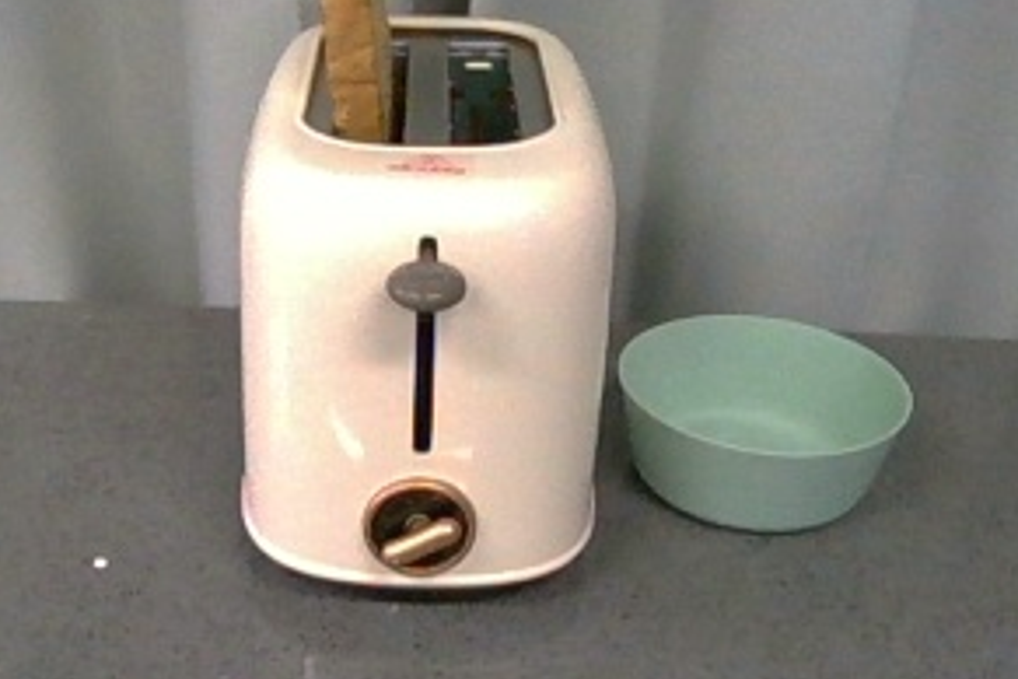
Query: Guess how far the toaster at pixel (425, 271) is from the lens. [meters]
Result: 0.427
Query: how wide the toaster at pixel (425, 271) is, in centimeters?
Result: 12.2
